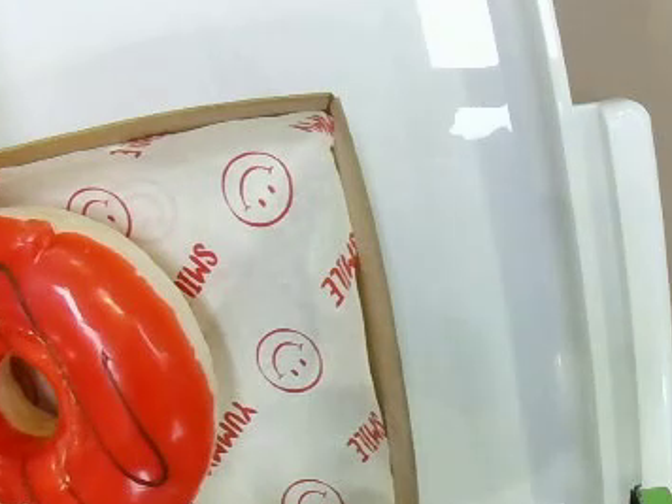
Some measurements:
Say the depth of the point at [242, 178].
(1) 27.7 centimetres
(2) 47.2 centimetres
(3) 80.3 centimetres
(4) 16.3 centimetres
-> (4)
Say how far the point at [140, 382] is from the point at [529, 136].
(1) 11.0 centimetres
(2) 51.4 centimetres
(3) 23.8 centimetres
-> (1)
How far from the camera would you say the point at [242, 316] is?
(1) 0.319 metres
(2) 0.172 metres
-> (2)
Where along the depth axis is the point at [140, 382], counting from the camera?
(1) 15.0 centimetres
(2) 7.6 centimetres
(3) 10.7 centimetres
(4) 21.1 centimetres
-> (1)
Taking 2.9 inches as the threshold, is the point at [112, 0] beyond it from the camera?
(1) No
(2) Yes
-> (2)
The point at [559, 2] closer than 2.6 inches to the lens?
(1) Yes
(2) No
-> (2)
